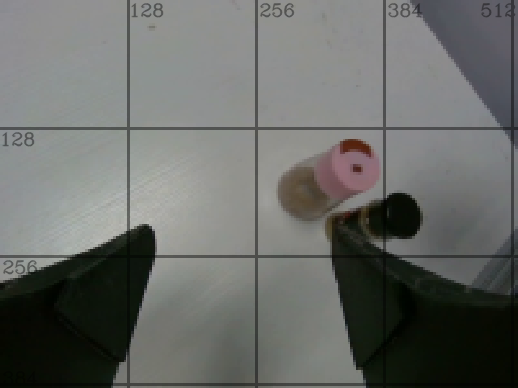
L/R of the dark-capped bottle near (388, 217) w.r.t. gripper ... right
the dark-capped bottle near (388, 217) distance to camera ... 266 mm
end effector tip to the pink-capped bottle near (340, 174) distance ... 140 mm
